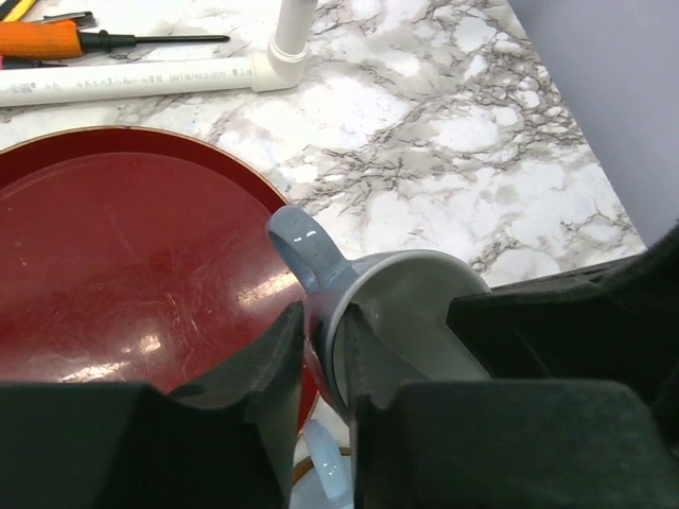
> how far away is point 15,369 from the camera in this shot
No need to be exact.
Around 11 inches
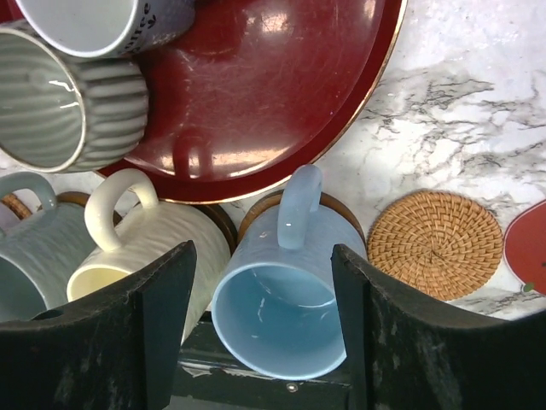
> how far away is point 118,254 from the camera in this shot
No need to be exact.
Around 9 inches
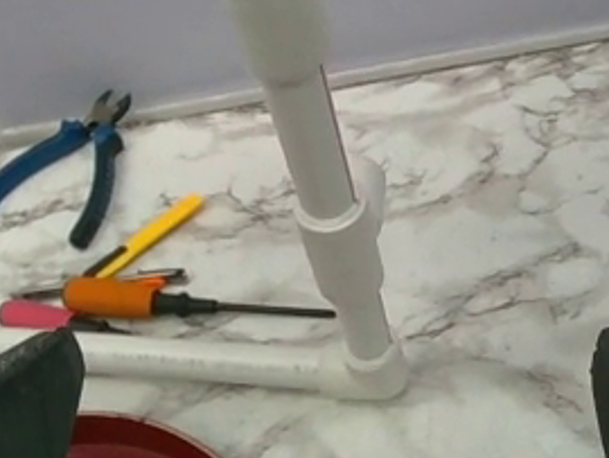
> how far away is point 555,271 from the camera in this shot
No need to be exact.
Around 22 inches
